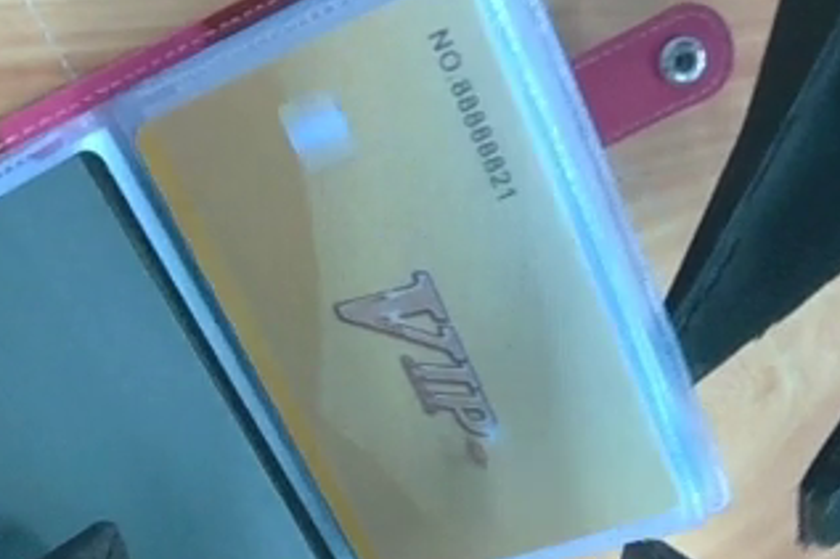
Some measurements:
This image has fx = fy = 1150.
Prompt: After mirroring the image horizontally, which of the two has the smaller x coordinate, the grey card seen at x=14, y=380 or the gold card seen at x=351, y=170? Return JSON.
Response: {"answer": "the gold card"}

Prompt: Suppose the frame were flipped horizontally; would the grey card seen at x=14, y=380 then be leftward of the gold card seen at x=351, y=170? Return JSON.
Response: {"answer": "no"}

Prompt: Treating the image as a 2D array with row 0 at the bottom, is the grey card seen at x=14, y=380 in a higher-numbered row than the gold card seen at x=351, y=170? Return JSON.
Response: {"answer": "no"}

